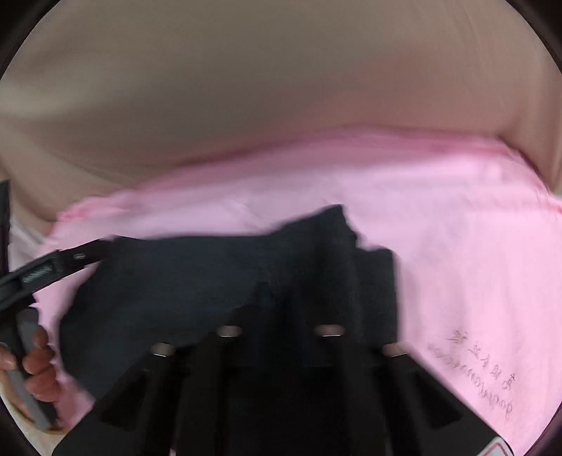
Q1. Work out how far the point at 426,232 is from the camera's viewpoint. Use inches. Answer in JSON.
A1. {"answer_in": 5.6}

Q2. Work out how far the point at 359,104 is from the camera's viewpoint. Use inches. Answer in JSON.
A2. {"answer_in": 7.0}

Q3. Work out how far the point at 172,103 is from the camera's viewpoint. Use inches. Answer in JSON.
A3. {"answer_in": 6.0}

